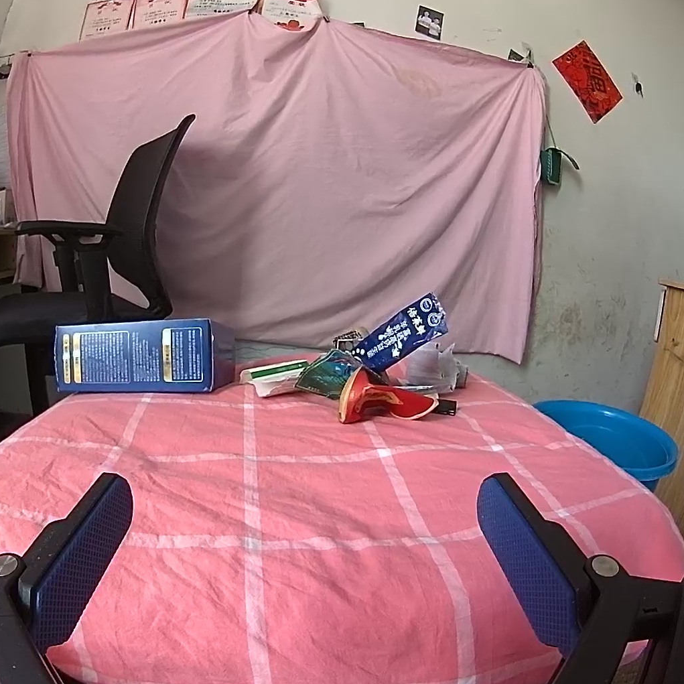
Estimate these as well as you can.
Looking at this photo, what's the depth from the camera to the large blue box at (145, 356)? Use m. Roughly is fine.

0.40 meters

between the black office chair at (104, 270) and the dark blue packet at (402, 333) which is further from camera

the black office chair

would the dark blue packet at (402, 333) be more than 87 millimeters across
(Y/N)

N

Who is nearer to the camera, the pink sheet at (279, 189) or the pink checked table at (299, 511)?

the pink checked table

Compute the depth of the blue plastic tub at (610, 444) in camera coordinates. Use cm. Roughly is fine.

54 centimeters

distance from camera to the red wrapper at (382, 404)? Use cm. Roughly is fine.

36 centimeters

